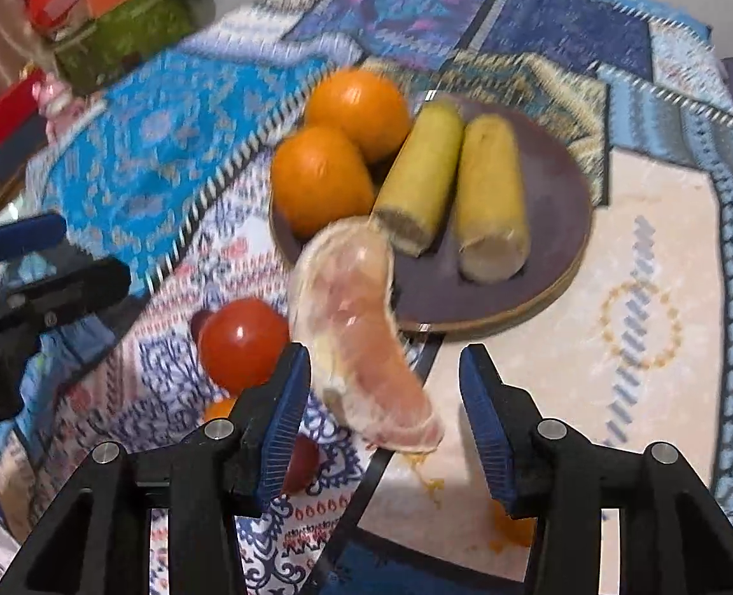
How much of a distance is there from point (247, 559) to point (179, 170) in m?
0.273

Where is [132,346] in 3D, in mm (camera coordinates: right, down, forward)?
(-140, 32, 206)

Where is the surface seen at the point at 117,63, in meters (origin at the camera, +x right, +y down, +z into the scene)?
(-0.890, -0.787, 0.990)

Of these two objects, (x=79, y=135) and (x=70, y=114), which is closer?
(x=79, y=135)

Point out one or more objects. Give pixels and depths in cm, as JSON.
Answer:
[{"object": "pale pomelo segment", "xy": [359, 341], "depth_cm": 16.5}, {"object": "plate", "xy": [553, 195], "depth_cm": 21.1}]

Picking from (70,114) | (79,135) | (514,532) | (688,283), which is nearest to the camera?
(514,532)

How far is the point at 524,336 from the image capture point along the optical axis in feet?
0.598

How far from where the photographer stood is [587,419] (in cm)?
16.0

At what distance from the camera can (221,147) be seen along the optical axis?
0.290 meters

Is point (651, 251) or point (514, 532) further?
point (651, 251)

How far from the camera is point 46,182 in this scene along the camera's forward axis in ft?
0.895

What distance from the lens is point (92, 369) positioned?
190 mm

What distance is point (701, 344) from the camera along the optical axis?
0.532 feet

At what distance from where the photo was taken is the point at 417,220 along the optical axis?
189 mm

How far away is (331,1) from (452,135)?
0.310m

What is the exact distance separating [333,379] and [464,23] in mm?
417

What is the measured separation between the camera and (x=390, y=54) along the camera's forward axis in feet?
1.104

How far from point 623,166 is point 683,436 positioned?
0.197m
